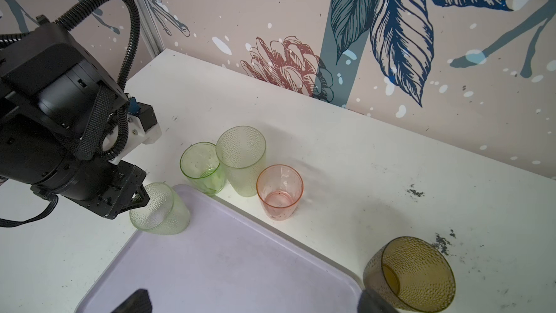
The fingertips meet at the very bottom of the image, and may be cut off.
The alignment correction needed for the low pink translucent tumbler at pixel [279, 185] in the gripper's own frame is 5.0 cm to the right and 10.3 cm down.
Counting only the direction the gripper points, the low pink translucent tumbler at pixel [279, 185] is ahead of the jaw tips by 28.5 cm.
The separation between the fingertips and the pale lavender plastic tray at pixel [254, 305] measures 26.2 cm.
